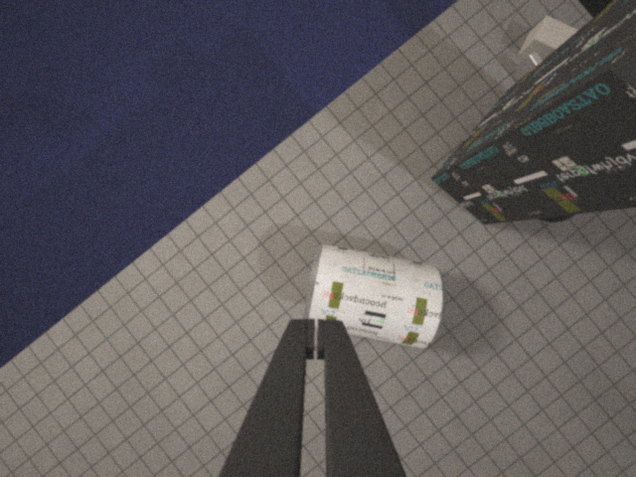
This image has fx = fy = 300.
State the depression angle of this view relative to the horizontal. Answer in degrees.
88 degrees

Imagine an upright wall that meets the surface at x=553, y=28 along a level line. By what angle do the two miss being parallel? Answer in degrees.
90 degrees

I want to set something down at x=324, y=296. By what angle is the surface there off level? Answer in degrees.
5 degrees

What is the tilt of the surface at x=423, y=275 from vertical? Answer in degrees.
42 degrees

